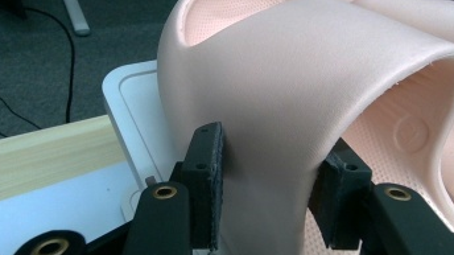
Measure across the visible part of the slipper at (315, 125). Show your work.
Physical size ≈ 14.3 cm
Endpoints: (171, 130), (453, 121)
Size in the image = √((453 - 171)² + (130 - 121)²) = 282 px
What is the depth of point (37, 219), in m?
0.273
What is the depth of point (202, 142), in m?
0.090
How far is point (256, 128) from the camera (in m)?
0.095
